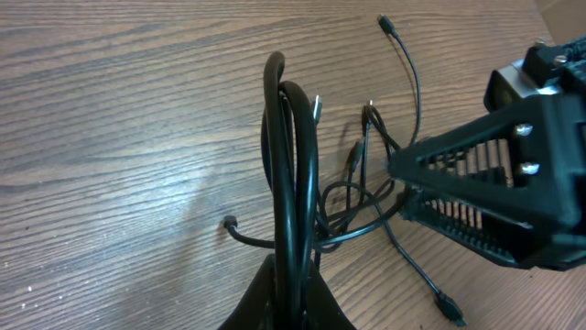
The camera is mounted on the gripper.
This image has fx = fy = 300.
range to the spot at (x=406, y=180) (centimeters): 16.8
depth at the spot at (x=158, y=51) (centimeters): 28.6
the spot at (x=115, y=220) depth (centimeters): 23.7
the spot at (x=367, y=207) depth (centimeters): 33.1
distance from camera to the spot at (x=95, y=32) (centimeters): 26.8
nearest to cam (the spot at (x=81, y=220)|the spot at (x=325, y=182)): spot at (x=81, y=220)
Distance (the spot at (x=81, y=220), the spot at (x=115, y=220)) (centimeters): 2.3
